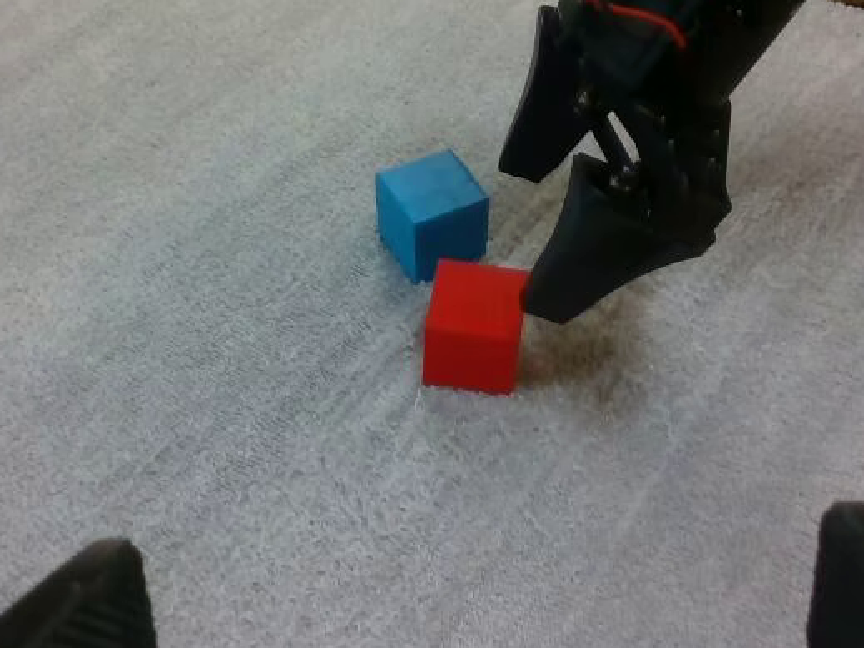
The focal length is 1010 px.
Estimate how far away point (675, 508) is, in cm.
38.2
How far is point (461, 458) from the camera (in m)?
0.394
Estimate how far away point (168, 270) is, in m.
0.474
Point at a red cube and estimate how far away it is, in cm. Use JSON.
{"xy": [475, 327], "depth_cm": 40.8}
